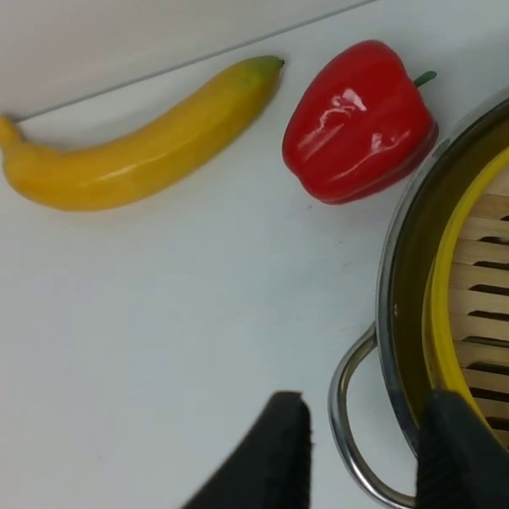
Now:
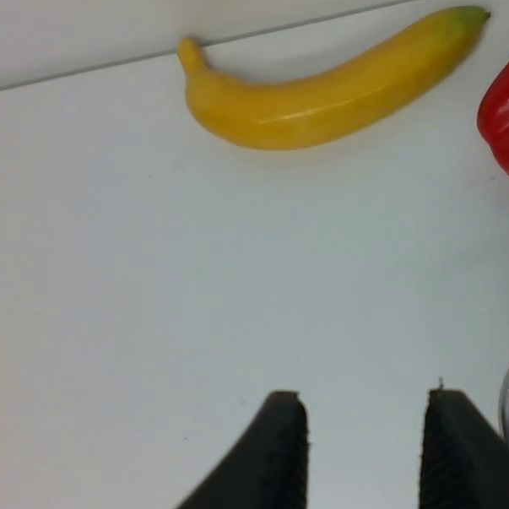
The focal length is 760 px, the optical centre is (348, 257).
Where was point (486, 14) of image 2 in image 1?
[280, 62]
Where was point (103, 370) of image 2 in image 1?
out of view
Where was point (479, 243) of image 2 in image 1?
[305, 268]
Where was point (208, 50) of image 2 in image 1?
[22, 125]
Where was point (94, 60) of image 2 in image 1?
out of view
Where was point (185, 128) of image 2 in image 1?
[9, 202]
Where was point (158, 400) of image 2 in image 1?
[14, 472]
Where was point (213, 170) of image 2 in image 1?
[43, 239]
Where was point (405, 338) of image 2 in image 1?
[249, 367]
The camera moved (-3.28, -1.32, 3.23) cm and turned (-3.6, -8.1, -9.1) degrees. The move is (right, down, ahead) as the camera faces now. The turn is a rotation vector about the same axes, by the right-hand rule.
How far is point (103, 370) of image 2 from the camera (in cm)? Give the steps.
Same point in image 1: out of view, so can't triangulate
Estimated depth ≈ 43.9 cm
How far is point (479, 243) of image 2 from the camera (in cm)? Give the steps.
Same point in image 1: (305, 268)
Lens distortion: small
Without the rotation = (305, 268) rotated by (3.6, 8.1, 9.1) degrees = (415, 222)
Parallax in x = 415 − 479 = -64 px
Pixels from centre = 415 − 348 = 67 px
Depth = (focal length × move right − pixels from centre × move ahead) ÷ parallax = (760 × (-3.28) − 67 × 3.23) ÷ (-64) = (-2492.8 − 216.41) ÷ (-64) = -2709.21 ÷ (-64) = 42.3 cm
